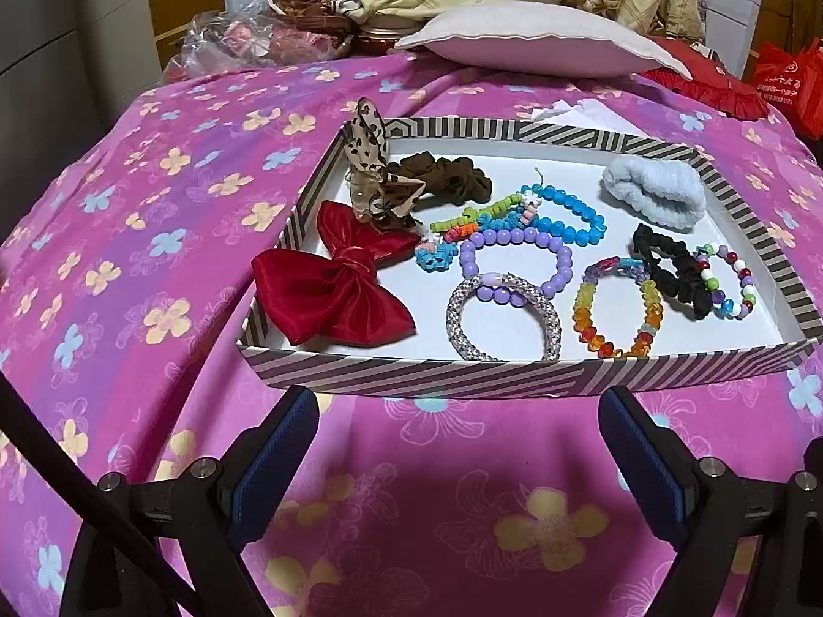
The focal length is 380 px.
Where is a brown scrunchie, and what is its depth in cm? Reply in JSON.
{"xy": [460, 182], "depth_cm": 25.1}
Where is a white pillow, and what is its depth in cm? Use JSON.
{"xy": [505, 35], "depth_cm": 40.2}
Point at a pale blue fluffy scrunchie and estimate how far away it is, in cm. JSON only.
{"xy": [661, 190], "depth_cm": 24.8}
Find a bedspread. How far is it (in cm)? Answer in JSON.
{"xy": [430, 527], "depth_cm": 12.9}
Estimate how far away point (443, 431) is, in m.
0.16
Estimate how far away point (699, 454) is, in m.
0.15
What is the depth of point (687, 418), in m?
0.16
